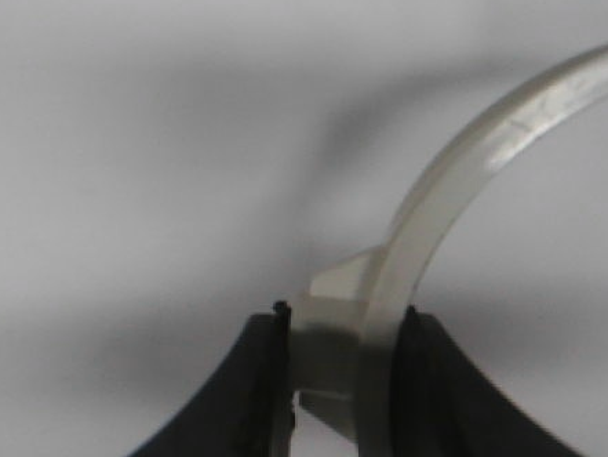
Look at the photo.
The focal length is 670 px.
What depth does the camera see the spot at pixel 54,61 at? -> about 18.2 centimeters
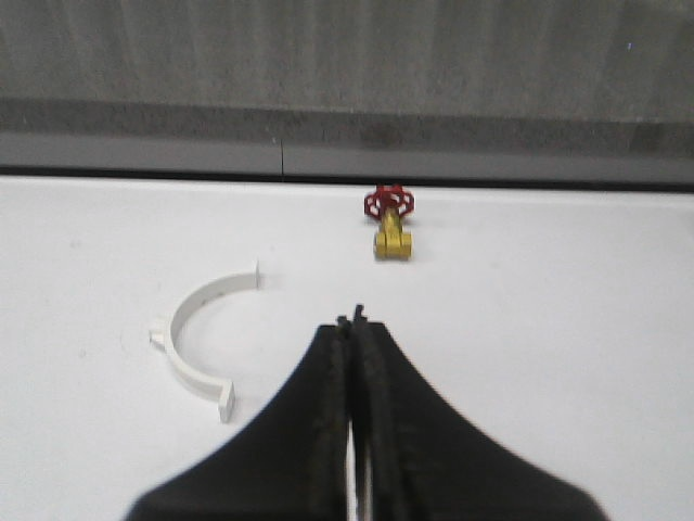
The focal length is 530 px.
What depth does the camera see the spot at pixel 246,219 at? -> about 55.2 centimeters
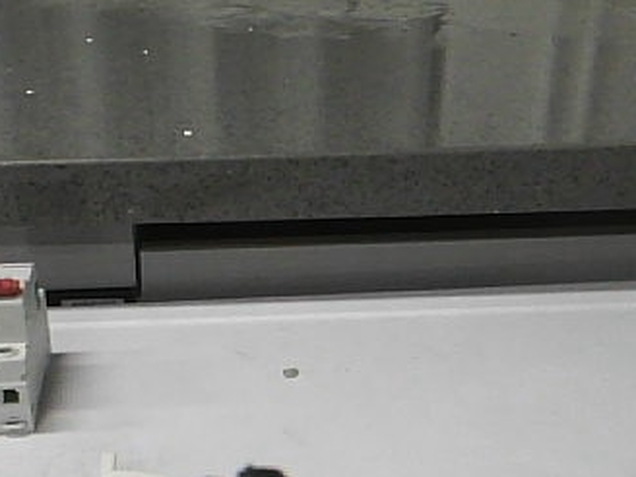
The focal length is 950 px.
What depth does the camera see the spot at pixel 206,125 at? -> about 60.0 centimeters
